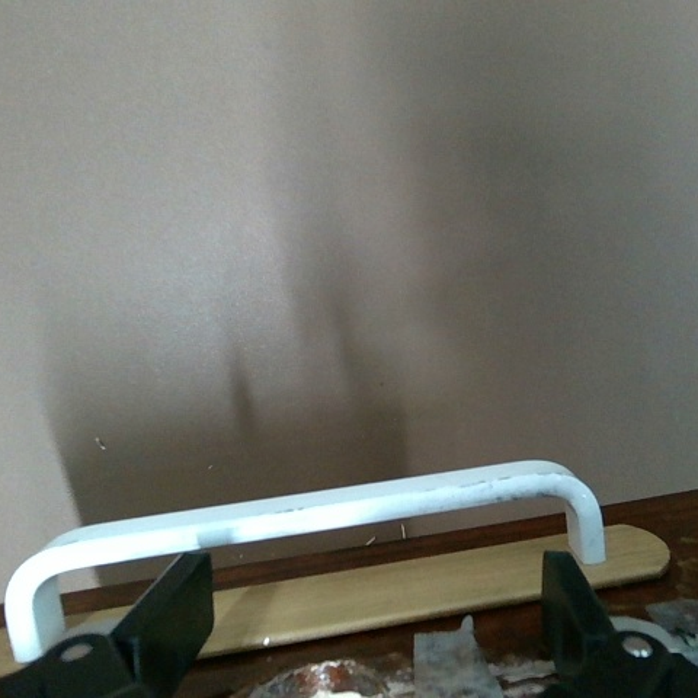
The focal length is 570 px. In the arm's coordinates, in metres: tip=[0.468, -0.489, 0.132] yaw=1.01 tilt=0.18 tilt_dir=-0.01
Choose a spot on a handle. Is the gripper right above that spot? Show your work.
Handle: at (307, 511)
Spot straight below the gripper: (370, 410)
Error right in the picture ≈ -0.019 m
Error up in the picture ≈ 0.020 m (measured parallel to the ground, though from here the point appears below the landing spot)
Picture right, in the arm's axes = (cos(yaw), sin(yaw)) = (cos(1.01), sin(1.01)) = (0.532, 0.847)
Picture up, in the arm's axes = (-sin(yaw), cos(yaw)) = (-0.847, 0.532)
Move = error right × picture right + error up × picture up = -0.019 × (0.532, 0.847) + 0.020 × (-0.847, 0.532) = (-0.027, -0.005) m
Target = tip + move = (0.468, -0.489) + (-0.027, -0.005) = (0.441, -0.494) m
Length of the move = √((-0.027)² + (-0.005)²) = 0.027 m
Lined up (within 0.02 m)? 0.027 ≥ 0.02, so no
